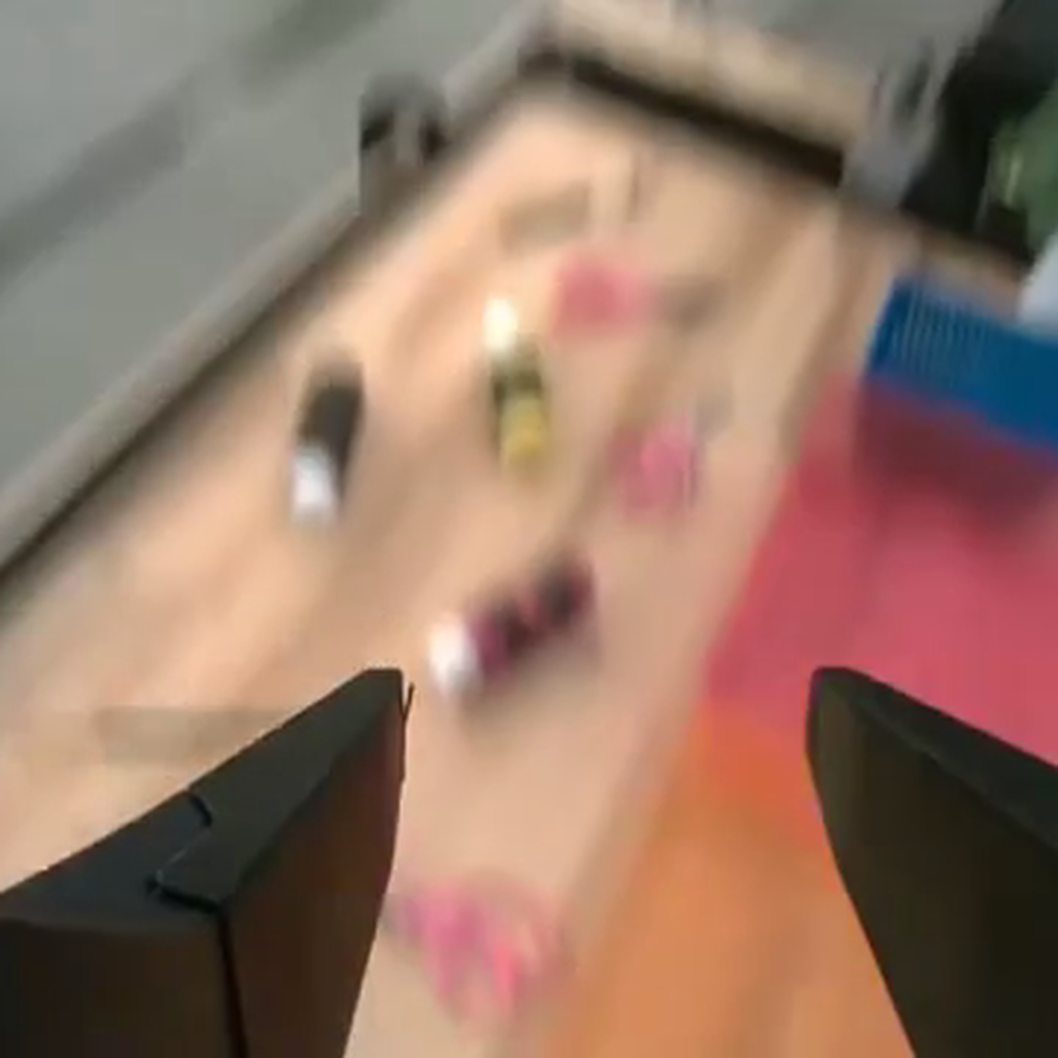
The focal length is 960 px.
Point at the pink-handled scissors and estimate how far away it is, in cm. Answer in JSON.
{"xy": [474, 924], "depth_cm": 42.9}
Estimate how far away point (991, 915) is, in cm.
7.3
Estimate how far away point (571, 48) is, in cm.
84.2
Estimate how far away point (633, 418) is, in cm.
61.3
